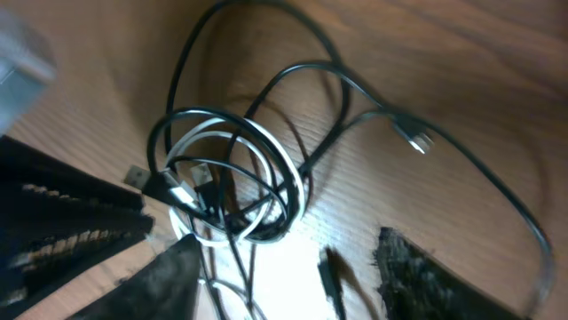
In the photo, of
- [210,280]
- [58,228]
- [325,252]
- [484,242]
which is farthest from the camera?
[210,280]

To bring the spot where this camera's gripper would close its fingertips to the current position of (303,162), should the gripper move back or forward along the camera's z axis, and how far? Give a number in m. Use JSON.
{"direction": "forward", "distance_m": 0.083}

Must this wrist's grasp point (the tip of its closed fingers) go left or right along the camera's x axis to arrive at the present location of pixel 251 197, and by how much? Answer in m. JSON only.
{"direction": "left", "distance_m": 0.019}

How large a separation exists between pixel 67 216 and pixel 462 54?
212mm

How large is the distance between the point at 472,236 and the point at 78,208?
205 millimetres

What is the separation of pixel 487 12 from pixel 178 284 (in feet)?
0.592

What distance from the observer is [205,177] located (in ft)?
0.654

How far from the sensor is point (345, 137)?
0.554ft

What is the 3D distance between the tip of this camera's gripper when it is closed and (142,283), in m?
0.044

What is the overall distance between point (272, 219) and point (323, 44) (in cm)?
11.2

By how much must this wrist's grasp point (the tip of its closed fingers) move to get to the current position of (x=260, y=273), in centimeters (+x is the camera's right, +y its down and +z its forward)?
(-1.4, 4.2, 9.9)

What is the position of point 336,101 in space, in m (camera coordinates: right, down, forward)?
(0.033, -0.033, 0.169)

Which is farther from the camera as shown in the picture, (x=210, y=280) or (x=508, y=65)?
(x=210, y=280)

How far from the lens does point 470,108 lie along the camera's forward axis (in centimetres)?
14.7

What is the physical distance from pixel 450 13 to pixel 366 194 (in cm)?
10.4

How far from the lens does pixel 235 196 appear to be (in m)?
0.196

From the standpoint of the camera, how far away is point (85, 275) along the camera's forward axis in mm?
250

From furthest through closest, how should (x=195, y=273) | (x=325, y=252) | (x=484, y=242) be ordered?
(x=325, y=252)
(x=484, y=242)
(x=195, y=273)

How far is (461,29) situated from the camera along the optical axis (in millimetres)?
146

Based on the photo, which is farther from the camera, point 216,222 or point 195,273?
point 216,222

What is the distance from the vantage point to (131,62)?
216mm

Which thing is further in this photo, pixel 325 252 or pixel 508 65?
pixel 325 252

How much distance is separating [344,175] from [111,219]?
0.445ft

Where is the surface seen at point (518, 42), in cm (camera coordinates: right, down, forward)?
(11.5, -5.6, 13.8)

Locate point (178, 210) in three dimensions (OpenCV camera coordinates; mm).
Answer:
(-71, 35, 198)

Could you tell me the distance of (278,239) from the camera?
0.186 meters

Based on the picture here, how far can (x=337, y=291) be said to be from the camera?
17.7cm
